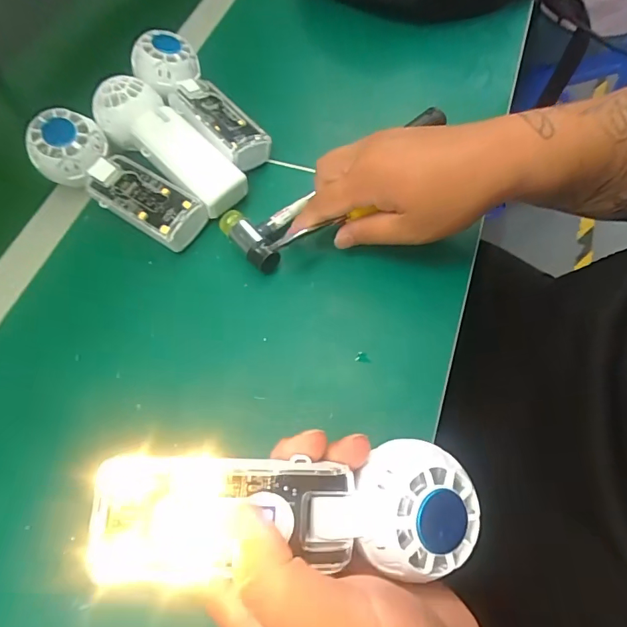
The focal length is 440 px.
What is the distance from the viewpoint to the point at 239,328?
347 mm

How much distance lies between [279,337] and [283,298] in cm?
3.5

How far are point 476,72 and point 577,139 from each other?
224 millimetres

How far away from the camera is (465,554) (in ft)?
0.662

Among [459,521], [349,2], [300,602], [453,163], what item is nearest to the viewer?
[300,602]

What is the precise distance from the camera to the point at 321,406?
0.311 meters

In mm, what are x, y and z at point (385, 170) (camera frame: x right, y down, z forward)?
(47, -94, 287)

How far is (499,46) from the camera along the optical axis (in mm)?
474

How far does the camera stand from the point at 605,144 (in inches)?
11.49

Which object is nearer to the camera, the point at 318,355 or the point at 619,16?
the point at 318,355

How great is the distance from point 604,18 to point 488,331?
790 millimetres

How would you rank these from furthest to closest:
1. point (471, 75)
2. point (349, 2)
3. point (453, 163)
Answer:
point (349, 2)
point (471, 75)
point (453, 163)

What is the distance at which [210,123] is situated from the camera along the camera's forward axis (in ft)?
1.293

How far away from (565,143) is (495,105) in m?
0.221

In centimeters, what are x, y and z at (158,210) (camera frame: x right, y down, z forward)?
(-13.0, -8.6, 36.6)

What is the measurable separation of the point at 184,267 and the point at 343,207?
0.146 metres

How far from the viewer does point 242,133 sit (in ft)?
1.296

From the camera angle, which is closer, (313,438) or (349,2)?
(313,438)

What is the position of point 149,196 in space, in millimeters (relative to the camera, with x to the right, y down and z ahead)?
(-139, -99, 371)

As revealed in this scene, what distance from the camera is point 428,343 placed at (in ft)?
1.084

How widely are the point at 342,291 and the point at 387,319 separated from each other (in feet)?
0.145

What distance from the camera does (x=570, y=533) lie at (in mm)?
240

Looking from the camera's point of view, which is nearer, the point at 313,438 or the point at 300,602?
the point at 300,602
